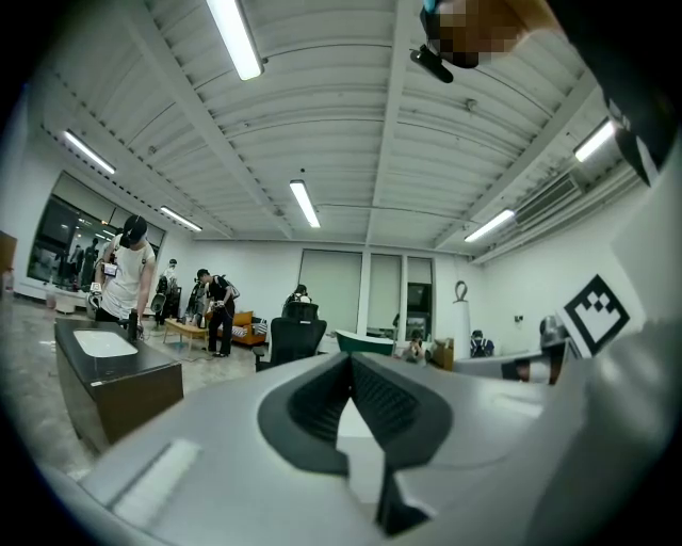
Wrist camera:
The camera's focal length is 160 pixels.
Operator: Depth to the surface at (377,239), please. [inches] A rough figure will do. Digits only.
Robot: 143
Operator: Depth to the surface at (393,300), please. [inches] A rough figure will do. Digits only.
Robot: 143
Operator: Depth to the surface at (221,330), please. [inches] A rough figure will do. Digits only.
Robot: 112
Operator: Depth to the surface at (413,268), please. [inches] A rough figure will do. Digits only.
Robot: 149
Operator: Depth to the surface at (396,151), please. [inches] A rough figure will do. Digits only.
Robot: 59
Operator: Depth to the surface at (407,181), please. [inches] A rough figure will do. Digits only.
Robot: 76
